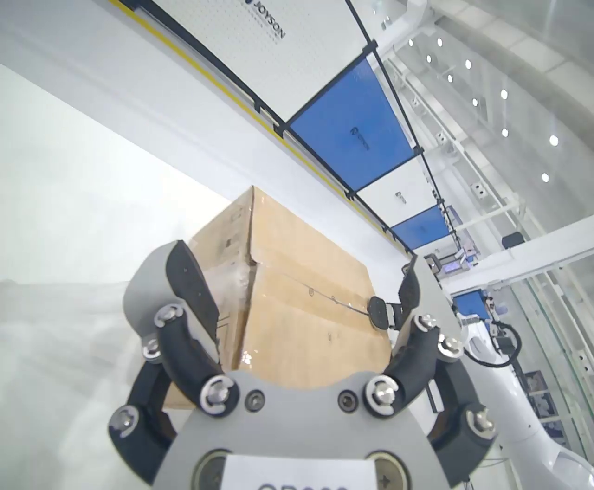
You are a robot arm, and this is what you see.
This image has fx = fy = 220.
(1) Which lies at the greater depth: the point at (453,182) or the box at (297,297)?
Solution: Farther: the point at (453,182)
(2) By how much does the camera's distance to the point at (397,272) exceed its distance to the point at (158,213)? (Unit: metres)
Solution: by 3.35 m
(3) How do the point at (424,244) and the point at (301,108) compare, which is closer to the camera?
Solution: The point at (301,108) is closest.
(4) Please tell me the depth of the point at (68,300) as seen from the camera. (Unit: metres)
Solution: I'd estimate 0.23 m.
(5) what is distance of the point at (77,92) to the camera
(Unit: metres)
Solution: I'd estimate 0.90 m.
